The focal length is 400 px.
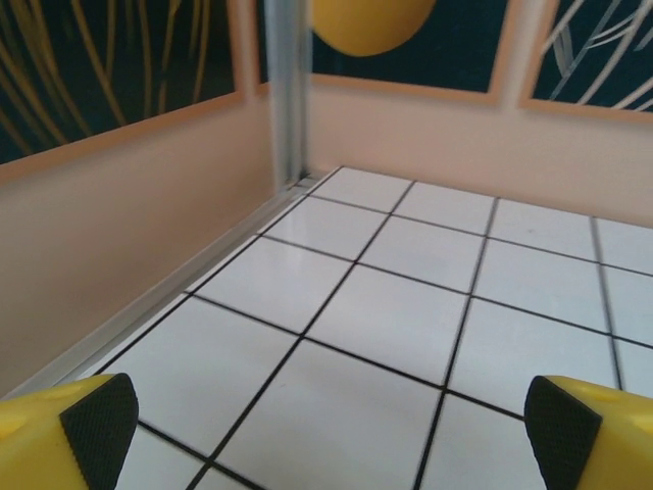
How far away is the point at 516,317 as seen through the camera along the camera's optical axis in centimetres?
30.3

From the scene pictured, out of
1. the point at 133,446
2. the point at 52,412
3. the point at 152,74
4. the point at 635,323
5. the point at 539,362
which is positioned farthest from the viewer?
the point at 152,74

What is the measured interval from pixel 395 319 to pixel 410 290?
0.038m

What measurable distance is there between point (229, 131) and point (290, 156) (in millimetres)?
120

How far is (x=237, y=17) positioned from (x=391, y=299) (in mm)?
327

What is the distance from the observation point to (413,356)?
269mm

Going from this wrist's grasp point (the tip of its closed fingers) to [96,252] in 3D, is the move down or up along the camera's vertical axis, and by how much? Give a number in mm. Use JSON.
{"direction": "up", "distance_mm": 30}

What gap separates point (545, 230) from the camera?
0.411 meters

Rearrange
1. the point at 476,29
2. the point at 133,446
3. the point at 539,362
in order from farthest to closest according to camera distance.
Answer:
1. the point at 476,29
2. the point at 539,362
3. the point at 133,446

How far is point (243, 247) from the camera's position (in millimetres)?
376

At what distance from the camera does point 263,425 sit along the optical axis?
22.5 cm

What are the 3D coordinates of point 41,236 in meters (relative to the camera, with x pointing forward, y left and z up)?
(0.279, 0.198, 0.008)

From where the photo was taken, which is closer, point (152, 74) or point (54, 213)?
point (54, 213)

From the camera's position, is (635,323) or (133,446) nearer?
(133,446)

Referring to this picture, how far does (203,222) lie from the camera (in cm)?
43.0

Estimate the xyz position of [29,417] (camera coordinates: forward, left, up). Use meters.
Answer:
(0.071, 0.052, -0.030)

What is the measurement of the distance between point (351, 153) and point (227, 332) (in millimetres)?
328

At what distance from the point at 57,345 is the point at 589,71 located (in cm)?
52.6

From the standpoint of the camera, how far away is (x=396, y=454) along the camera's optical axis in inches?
8.34

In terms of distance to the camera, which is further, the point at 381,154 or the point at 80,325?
the point at 381,154

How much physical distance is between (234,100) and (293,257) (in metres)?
0.200

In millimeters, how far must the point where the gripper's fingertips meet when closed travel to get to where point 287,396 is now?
159

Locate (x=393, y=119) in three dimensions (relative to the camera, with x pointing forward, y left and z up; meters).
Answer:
(0.491, -0.084, 0.155)

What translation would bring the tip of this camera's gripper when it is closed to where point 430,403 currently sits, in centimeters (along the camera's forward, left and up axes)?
(14.5, -6.1, -5.9)

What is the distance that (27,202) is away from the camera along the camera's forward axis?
0.874ft

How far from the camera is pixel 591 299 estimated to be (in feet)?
1.054

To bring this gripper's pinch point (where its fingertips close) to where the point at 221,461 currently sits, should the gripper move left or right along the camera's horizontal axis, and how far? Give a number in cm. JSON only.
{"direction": "left", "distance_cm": 5.5}
